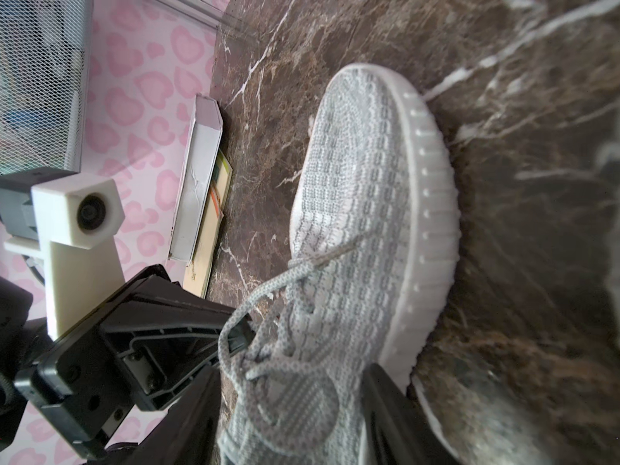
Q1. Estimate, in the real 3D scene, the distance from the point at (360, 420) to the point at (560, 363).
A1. approx. 66 mm

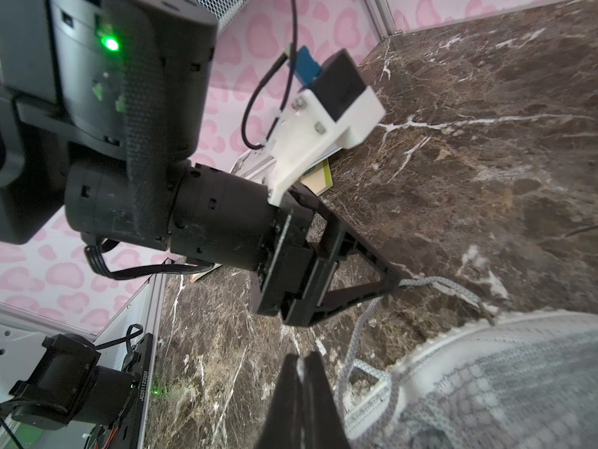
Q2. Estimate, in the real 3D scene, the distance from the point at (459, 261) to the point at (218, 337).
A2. approx. 301 mm

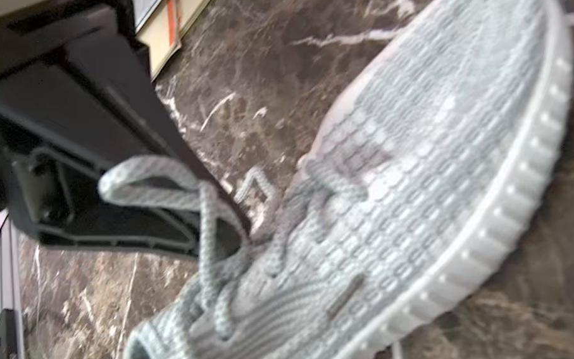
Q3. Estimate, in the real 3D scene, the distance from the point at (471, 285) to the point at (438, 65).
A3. approx. 75 mm

